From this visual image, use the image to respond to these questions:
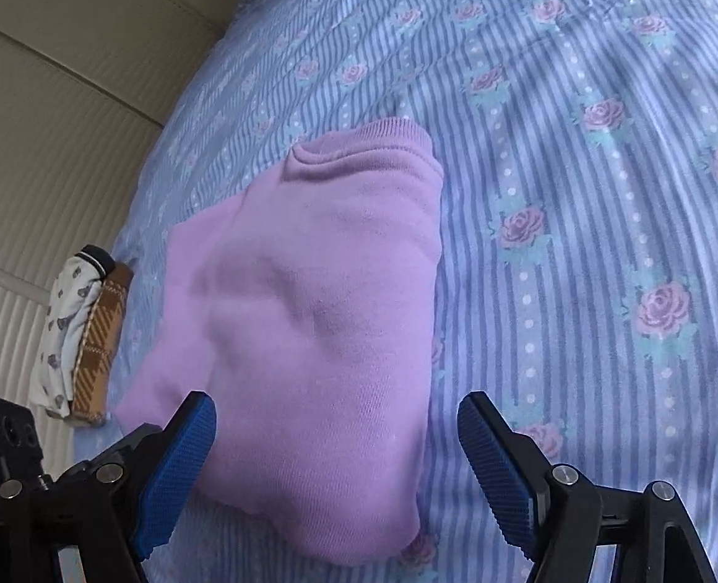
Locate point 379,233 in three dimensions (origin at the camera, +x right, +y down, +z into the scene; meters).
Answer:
(0.009, -0.025, 0.159)

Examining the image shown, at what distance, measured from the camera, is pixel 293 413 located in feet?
0.475

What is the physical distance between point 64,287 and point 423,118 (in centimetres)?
56.0

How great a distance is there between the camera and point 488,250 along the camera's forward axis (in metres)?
0.156

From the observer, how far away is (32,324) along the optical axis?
80.4cm

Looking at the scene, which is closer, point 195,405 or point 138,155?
point 195,405

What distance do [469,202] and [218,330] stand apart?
0.462ft

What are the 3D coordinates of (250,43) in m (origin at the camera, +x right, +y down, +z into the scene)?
(-0.184, -0.439, 0.549)

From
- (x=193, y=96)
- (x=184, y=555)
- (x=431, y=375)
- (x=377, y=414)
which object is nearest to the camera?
(x=377, y=414)

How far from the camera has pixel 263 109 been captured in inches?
13.68

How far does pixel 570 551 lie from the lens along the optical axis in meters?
0.049

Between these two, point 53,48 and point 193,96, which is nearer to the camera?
point 193,96

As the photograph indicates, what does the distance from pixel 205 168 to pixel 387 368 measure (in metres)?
0.395

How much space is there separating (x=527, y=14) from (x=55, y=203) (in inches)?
57.03

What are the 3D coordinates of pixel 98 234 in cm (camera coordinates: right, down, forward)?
(-94.2, -20.7, 113.7)

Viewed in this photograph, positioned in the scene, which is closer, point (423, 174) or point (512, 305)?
point (512, 305)

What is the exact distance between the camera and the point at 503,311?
0.144m

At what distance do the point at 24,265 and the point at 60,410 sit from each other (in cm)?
77.2

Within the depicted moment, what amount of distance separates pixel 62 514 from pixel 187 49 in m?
2.135

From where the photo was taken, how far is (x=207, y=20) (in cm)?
165.2

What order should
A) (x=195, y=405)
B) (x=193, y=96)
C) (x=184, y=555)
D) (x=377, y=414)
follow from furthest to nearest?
(x=193, y=96) → (x=184, y=555) → (x=377, y=414) → (x=195, y=405)

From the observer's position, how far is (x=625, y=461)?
9.4cm

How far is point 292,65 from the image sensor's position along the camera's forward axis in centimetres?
36.0
